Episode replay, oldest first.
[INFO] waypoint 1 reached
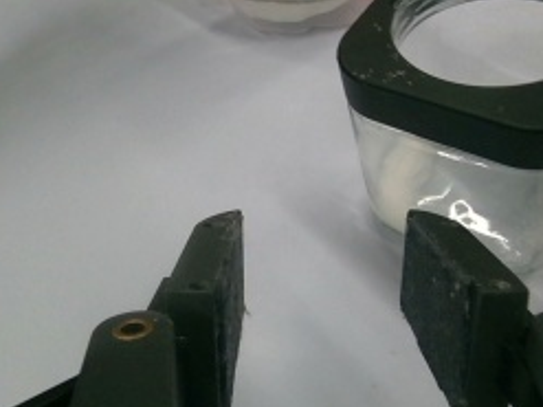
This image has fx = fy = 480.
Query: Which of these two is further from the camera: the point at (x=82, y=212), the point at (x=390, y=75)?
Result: point at (x=82, y=212)
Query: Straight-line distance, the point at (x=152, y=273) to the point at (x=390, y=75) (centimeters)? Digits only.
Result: 14.4
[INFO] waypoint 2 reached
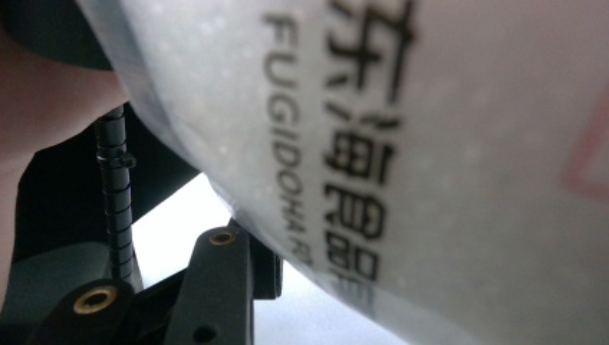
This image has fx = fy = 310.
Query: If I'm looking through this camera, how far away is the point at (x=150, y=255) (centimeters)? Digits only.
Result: 32.2
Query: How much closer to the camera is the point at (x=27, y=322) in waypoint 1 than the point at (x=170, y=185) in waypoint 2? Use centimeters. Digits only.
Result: 15.5
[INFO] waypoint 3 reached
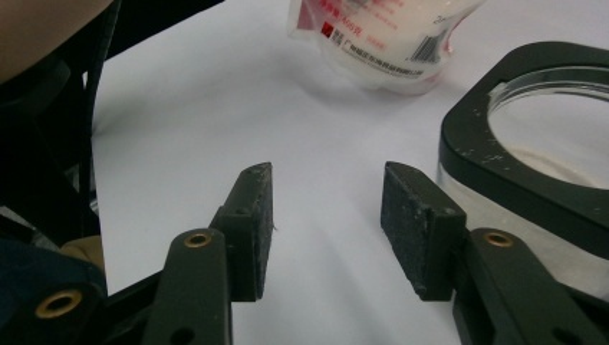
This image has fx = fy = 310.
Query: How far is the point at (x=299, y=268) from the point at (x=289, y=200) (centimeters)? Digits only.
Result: 4.9
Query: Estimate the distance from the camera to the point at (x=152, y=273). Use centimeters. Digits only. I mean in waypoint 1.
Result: 22.0
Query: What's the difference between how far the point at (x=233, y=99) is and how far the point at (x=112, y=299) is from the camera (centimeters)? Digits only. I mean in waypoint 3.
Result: 23.9
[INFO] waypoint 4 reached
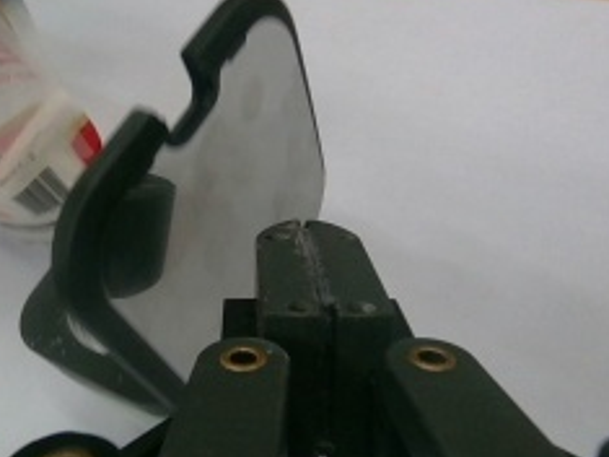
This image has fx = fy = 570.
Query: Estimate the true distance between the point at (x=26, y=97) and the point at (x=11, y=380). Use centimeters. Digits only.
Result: 13.7
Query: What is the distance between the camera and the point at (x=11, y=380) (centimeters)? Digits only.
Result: 26.5
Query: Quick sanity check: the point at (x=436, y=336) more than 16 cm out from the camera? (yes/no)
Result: Yes
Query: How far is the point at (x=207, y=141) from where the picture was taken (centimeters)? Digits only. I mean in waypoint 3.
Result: 27.5
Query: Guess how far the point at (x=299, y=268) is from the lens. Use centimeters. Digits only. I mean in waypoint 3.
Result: 18.5
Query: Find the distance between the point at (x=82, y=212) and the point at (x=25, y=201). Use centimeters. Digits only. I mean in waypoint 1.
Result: 4.4
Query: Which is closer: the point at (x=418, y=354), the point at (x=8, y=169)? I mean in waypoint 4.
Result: point at (x=418, y=354)
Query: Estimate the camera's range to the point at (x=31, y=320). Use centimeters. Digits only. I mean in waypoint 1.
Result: 22.7
